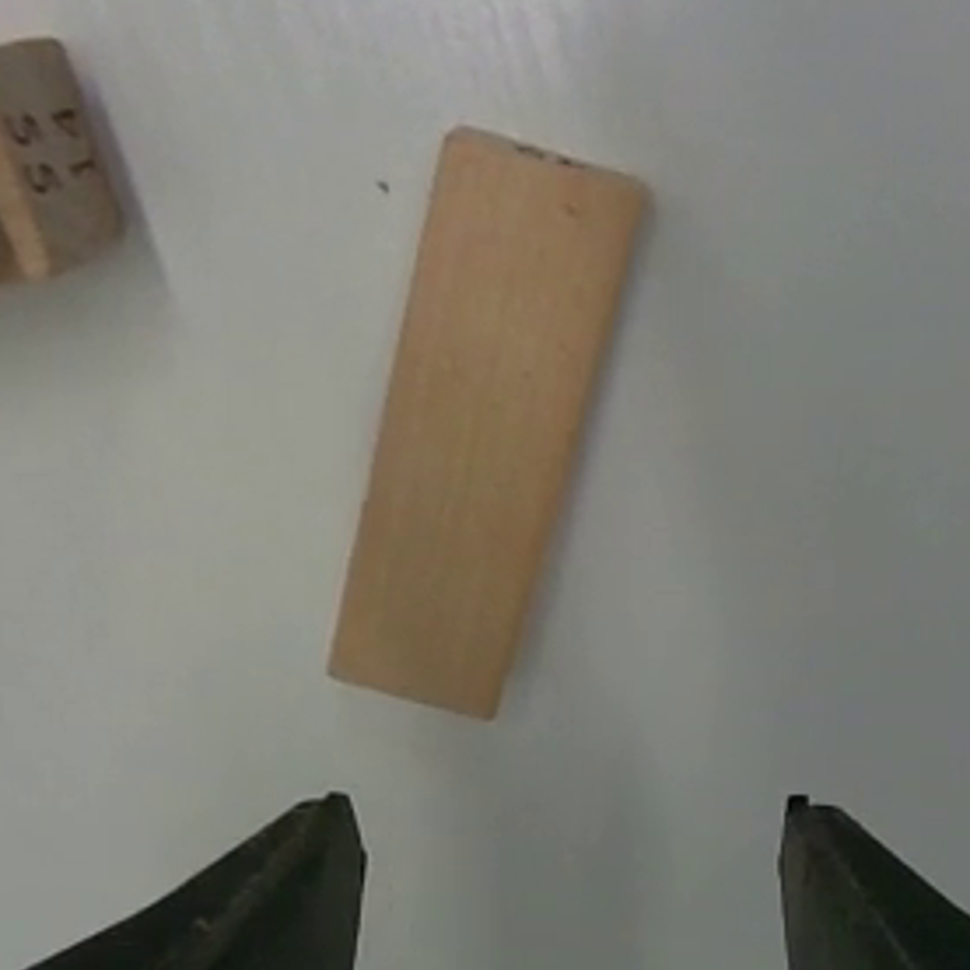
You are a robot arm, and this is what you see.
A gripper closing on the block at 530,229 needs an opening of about 2.5 cm.
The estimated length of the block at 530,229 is 7.6 cm.
